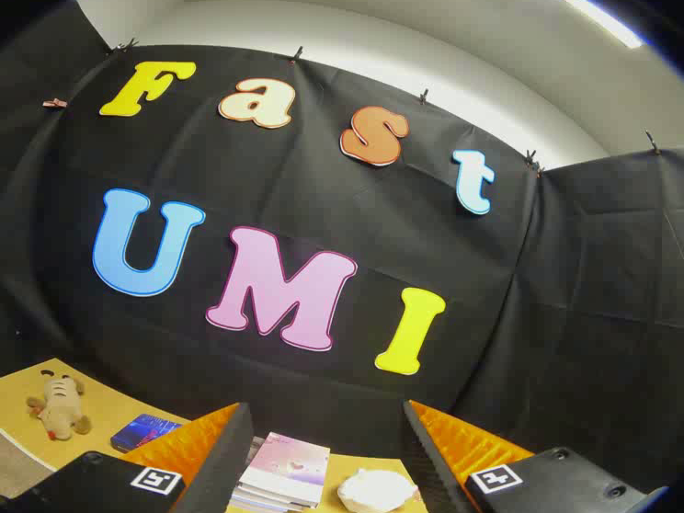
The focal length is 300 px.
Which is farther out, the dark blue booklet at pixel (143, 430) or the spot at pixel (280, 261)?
The spot at pixel (280, 261).
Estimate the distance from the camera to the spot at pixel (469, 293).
37.7 inches.
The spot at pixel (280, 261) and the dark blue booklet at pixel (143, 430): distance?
24.6 inches.
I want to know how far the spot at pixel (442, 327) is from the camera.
36.1 inches.
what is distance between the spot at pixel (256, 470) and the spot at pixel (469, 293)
34.2 inches.
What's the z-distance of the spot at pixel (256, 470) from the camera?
16.4 inches.
